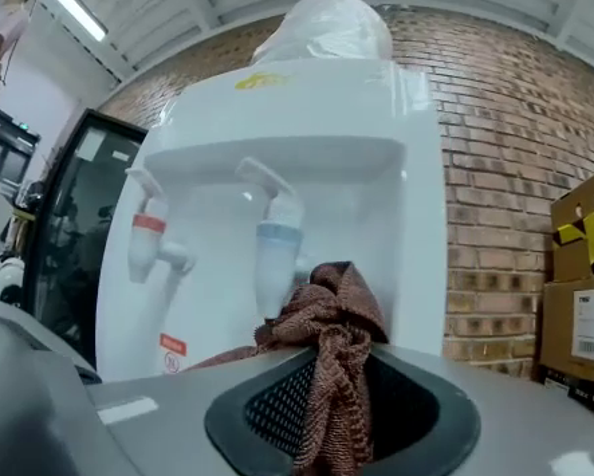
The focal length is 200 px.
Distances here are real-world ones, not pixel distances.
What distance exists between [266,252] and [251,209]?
0.082m

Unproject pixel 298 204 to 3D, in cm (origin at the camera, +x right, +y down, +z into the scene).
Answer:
(0.0, -1.8, 10.9)

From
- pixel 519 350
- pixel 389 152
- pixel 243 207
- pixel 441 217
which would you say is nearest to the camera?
pixel 441 217

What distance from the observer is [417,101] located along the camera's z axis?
119mm

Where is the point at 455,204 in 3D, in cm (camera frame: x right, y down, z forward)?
(43.2, -9.9, 44.6)

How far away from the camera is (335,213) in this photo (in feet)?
0.486

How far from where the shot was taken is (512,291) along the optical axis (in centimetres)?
33.2

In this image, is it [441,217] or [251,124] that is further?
[251,124]

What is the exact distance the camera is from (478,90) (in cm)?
49.2

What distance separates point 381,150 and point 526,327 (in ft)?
2.108

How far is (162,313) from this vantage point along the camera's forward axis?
0.173 m

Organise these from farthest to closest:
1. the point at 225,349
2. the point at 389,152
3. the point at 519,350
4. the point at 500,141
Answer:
1. the point at 500,141
2. the point at 519,350
3. the point at 225,349
4. the point at 389,152

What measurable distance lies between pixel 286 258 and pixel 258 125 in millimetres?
109

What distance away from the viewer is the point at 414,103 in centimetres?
11.9

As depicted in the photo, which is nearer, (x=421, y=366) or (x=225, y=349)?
(x=421, y=366)

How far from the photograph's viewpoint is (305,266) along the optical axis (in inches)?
5.41

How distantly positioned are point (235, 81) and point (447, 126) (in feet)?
2.223

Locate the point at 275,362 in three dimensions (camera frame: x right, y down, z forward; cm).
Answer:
(-1.1, 5.2, 7.9)

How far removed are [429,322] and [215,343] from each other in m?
0.156

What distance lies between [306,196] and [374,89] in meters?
0.101

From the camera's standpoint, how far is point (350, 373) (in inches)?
3.08

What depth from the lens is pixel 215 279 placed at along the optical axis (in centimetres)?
16.5

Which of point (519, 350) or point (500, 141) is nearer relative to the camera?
point (519, 350)
